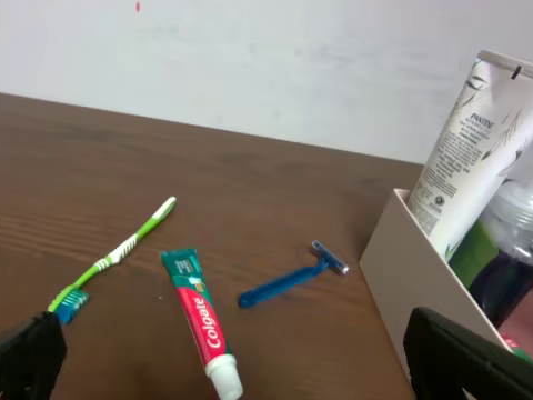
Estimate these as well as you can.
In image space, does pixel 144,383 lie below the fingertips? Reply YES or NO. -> YES.
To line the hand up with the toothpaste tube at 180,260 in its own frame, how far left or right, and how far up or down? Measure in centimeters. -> 4.0cm to the left / 11.8cm down.
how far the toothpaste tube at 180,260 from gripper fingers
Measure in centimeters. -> ~23.2cm.
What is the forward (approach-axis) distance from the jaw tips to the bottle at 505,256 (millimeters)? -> ~145mm.
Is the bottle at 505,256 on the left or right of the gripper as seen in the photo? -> Right.
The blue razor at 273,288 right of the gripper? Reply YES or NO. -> YES.
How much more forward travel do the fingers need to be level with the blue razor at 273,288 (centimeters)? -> ~18.1cm.
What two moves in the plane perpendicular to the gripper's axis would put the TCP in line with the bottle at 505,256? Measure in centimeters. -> 20.4cm to the right / 7.8cm down.
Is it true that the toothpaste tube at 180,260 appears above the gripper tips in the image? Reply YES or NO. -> YES.
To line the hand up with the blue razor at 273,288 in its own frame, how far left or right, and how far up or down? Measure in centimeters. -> 4.3cm to the right / 13.7cm down.
